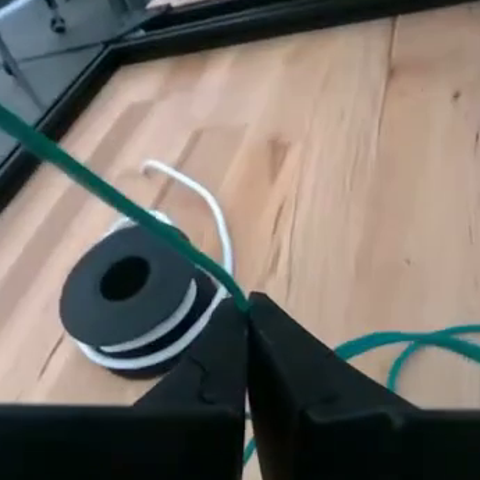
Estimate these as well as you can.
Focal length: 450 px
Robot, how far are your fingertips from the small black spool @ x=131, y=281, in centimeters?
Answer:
11.2 centimeters
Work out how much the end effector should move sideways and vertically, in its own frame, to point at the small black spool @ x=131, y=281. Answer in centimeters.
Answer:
left: 4.5 centimeters; down: 3.6 centimeters
